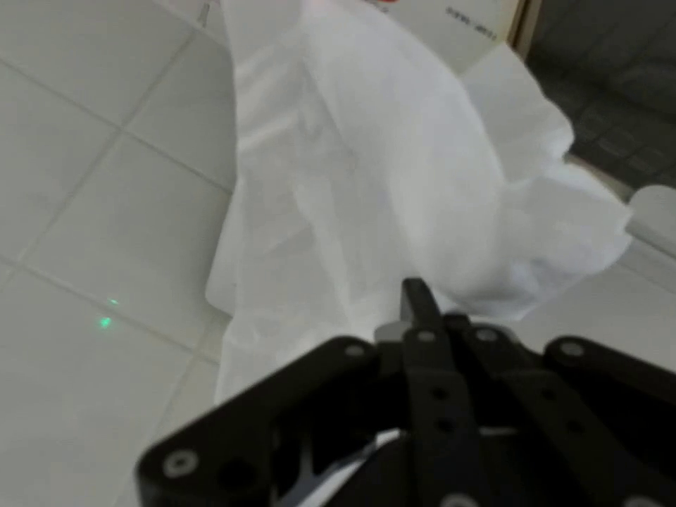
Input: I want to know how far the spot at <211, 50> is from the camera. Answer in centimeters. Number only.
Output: 39.1
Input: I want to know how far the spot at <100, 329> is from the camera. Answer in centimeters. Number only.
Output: 30.3
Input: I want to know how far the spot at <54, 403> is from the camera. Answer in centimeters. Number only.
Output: 28.4
